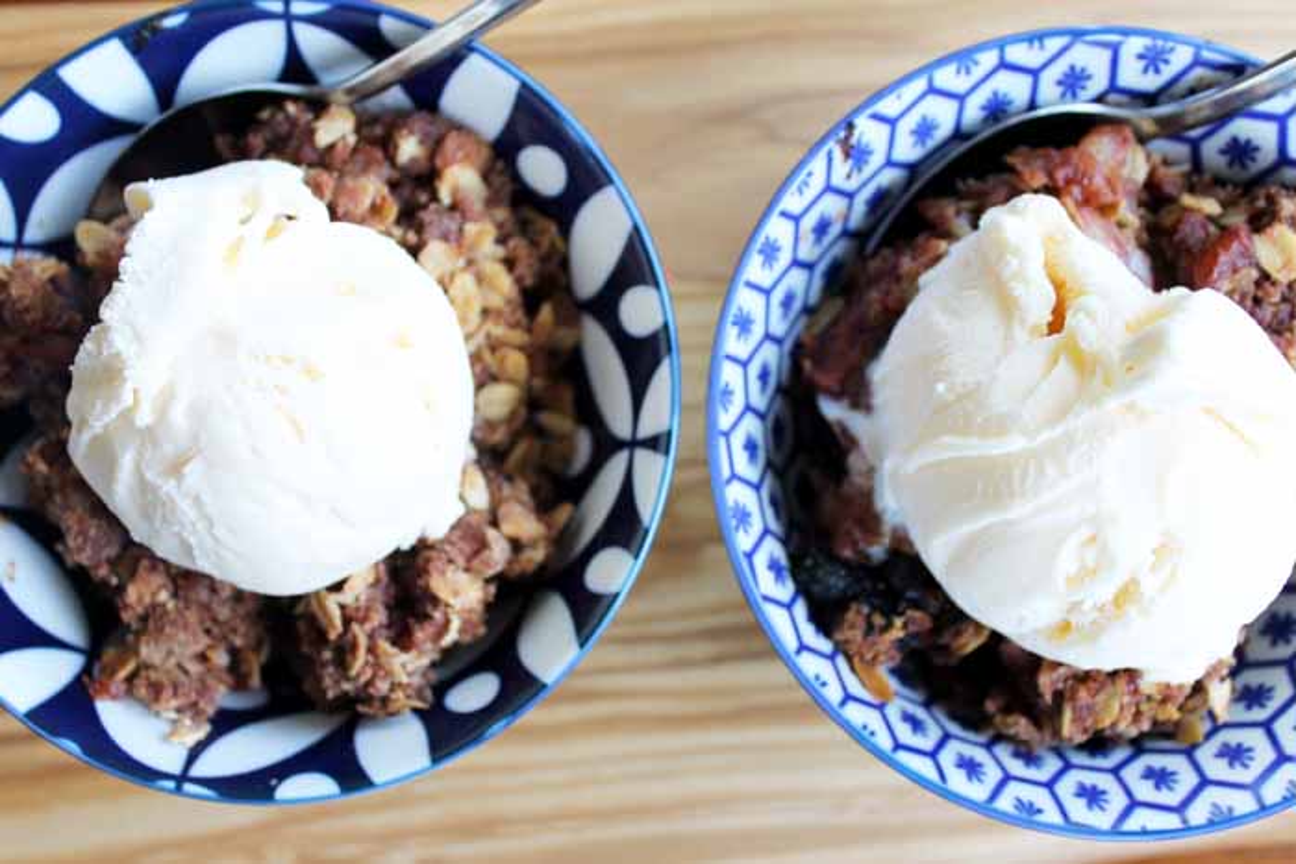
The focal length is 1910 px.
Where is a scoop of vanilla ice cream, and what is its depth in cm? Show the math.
Pixel: (271, 387)
Edge pixels: (156, 184), (367, 565)
Size in pixels = sqrt((367 - 156)^2 + (565 - 184)^2) = 436 px
True size ≈ 6.6 cm
Distance = focal length * true size / size in pixels = 1910 * 6.6 / 436 = 28.9 cm
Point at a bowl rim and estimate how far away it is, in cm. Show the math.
Pixel: (717, 435)
Edge pixels: (906, 74), (950, 802)
Size in pixels = sqrt((950 - 906)^2 + (802 - 74)^2) = 729 px
True size ≈ 11.3 cm
Distance = focal length * true size / size in pixels = 1910 * 11.3 / 729 = 29.6 cm
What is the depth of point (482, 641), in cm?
32.4
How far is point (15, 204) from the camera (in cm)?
31.1
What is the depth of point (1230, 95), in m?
0.30
